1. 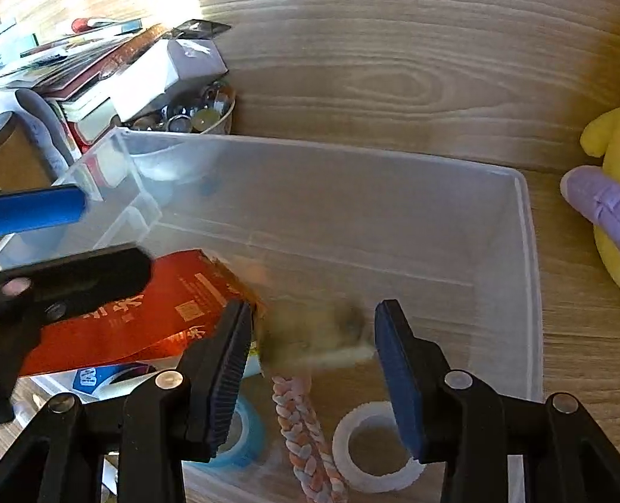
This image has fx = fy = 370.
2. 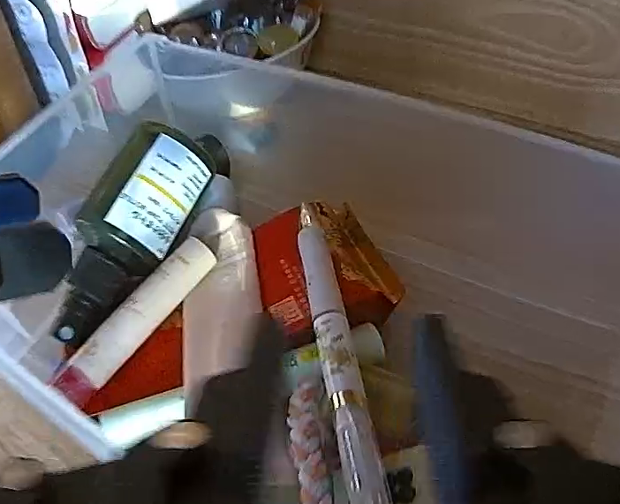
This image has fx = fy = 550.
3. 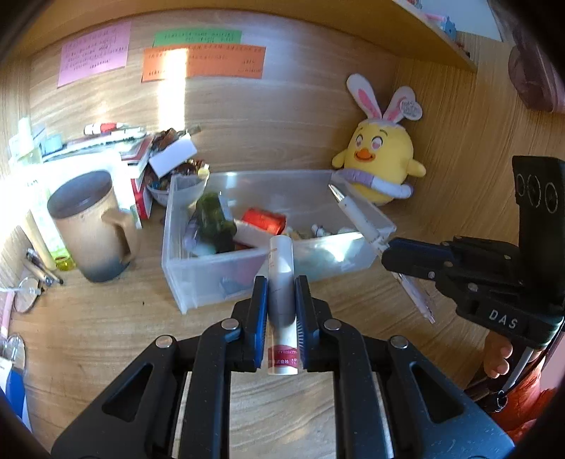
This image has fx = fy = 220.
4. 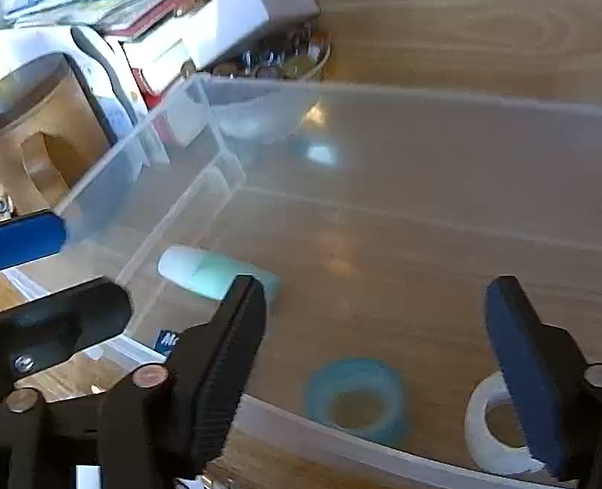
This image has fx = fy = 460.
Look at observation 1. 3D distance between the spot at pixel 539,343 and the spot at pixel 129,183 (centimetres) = 27
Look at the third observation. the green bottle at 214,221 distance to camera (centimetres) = 23
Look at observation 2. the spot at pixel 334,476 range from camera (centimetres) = 15
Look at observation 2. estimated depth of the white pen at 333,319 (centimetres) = 18
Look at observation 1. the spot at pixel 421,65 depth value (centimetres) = 24
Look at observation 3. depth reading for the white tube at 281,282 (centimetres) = 12
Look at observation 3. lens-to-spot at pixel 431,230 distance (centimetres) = 39
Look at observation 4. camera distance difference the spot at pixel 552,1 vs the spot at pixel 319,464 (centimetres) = 5
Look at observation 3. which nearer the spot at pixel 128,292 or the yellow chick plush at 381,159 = spot at pixel 128,292
